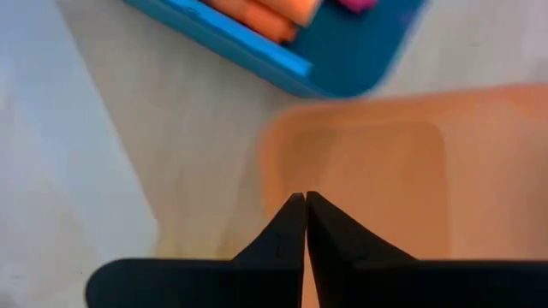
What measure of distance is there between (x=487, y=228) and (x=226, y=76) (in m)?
0.191

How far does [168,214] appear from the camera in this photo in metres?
0.169

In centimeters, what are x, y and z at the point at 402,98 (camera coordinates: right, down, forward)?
(7.8, -3.5, 17.1)

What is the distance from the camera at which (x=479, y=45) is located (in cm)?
17.1

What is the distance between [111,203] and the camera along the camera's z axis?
0.167 meters

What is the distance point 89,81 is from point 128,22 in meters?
0.041

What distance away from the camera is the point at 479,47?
0.171 metres

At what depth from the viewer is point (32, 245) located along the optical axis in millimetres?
166

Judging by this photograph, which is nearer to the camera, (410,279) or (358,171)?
(410,279)

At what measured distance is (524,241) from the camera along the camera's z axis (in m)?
0.180

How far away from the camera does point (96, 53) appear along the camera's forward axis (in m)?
0.161

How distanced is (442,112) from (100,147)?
8.27 inches

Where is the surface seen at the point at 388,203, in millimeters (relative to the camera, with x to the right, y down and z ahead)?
(72, 30, 175)

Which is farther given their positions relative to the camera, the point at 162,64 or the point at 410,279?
the point at 162,64

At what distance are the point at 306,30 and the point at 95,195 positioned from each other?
0.161m

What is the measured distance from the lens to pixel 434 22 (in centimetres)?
16.9

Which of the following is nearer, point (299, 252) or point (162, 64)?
point (299, 252)

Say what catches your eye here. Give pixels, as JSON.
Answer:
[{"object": "clear bin", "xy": [368, 171]}]
